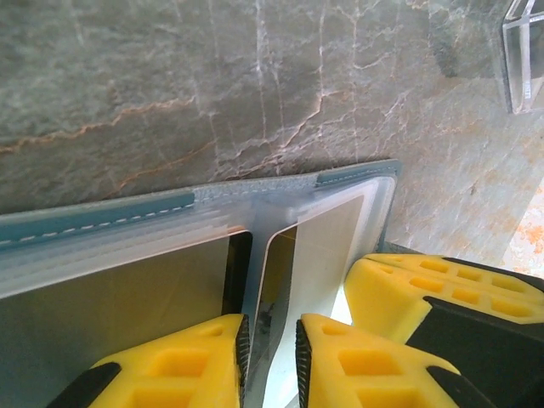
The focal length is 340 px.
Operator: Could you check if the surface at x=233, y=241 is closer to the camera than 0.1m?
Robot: Yes
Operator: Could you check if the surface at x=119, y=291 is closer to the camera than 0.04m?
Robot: No
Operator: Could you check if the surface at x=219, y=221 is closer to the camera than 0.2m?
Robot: Yes
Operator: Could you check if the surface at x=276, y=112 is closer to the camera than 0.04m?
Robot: No
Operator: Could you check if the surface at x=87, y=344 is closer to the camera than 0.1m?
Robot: Yes
